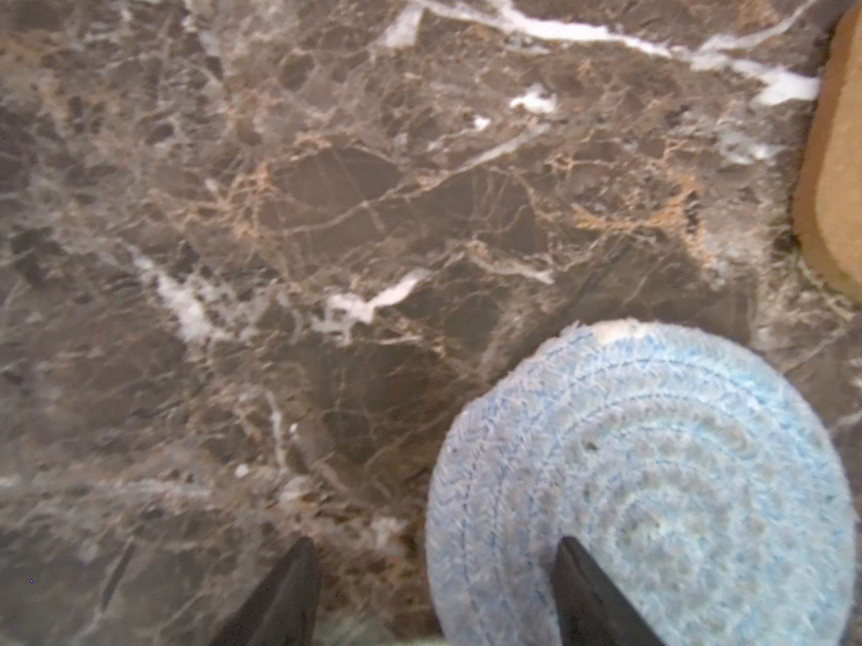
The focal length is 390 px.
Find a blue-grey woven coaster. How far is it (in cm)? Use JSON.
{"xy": [642, 503], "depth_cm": 9.6}
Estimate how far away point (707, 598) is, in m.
0.10
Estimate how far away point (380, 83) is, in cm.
10.8
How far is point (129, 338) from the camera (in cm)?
10.0
